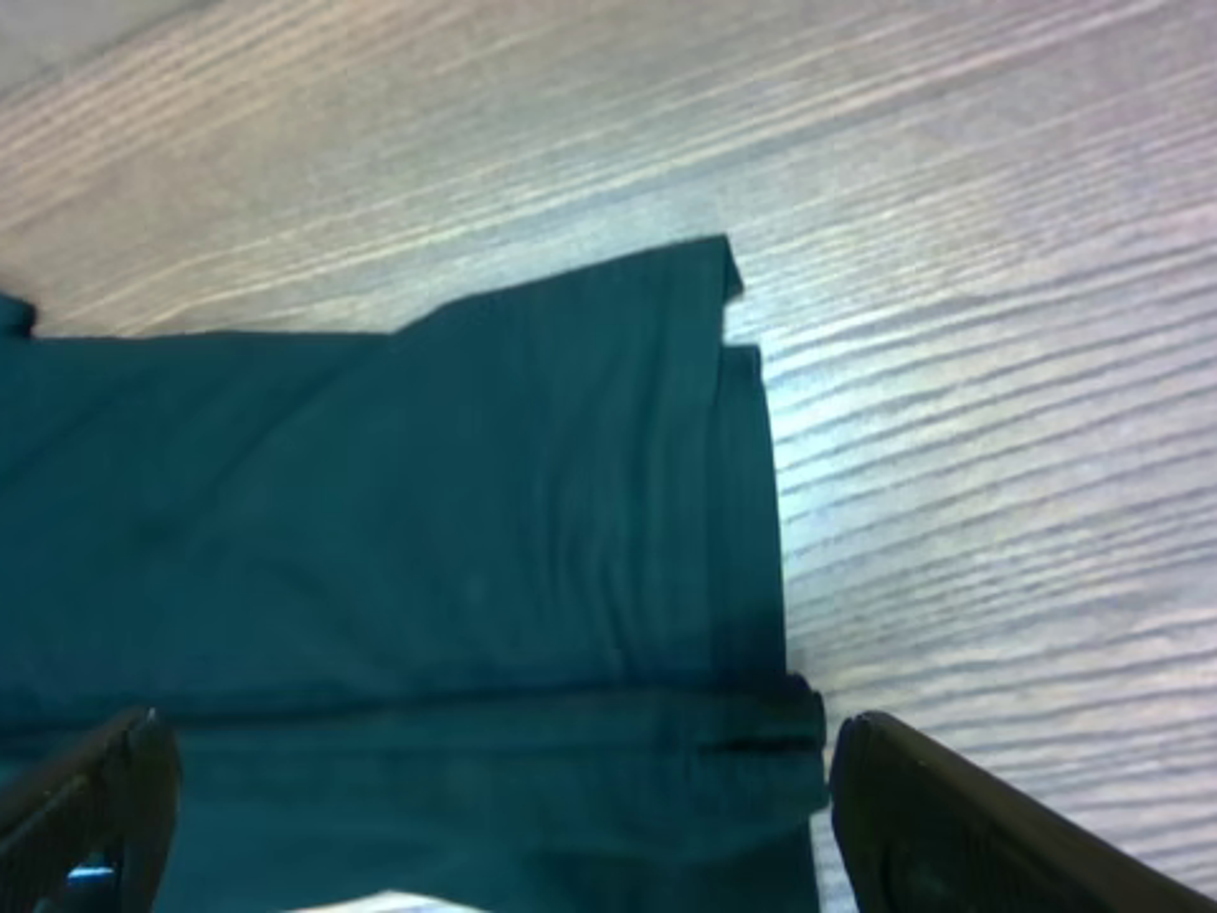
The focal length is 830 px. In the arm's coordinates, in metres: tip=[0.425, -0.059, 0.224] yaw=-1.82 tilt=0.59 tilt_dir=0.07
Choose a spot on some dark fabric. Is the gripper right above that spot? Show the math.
Dark fabric: pixel (399, 549)
Going straight down, the gripper lands at: (628, 620)
Error right in the picture ≈ -0.095 m
Error up in the picture ≈ 0.028 m
Picture right, in the arm's axes = (cos(yaw), sin(yaw)) = (cos(-1.82), sin(-1.82)) = (-0.247, -0.969)
Picture up, in the arm's axes = (-sin(yaw), cos(yaw)) = (0.969, -0.247)
Move = error right × picture right + error up × picture up = -0.095 × (-0.247, -0.969) + 0.028 × (0.969, -0.247) = (0.051, 0.085) m
Target = tip + move = (0.425, -0.059) + (0.051, 0.085) = (0.476, 0.026) m
Distance to move = √(0.051² + 0.085²) = 0.099 m
Lined up (within 0.02 m)? 0.099 ≥ 0.02, so no
